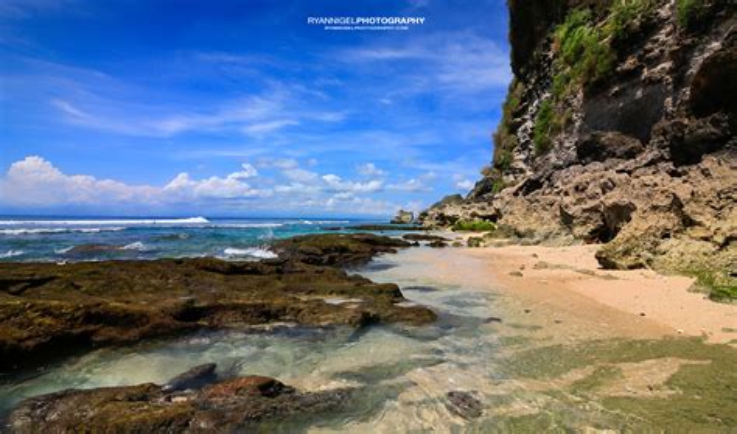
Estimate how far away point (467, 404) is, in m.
4.656
